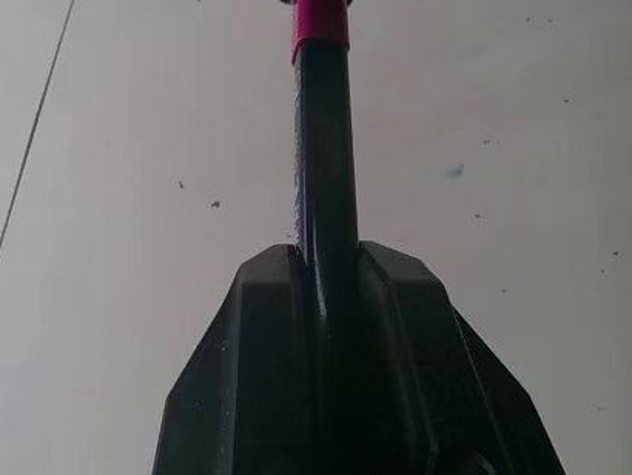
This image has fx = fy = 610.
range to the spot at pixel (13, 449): 18.0 centimeters
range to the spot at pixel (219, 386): 6.4 centimeters
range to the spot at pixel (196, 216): 18.2 centimeters
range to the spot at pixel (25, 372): 19.2 centimeters
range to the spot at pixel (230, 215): 17.6 centimeters
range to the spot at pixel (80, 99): 24.5 centimeters
